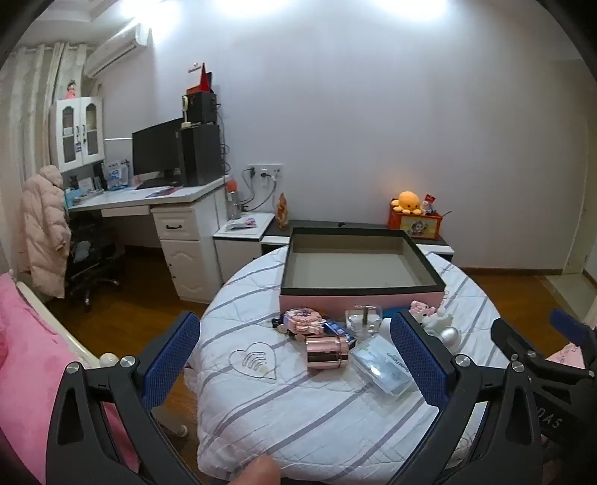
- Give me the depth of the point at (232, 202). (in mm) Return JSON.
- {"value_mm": 1491}
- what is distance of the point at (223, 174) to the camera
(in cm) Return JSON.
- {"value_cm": 147.9}
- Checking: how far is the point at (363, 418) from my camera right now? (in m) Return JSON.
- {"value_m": 0.200}
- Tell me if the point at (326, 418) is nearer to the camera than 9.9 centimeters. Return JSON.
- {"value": false}
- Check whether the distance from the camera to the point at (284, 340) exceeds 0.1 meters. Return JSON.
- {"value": true}
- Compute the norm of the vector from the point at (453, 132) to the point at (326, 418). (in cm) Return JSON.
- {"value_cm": 173.5}
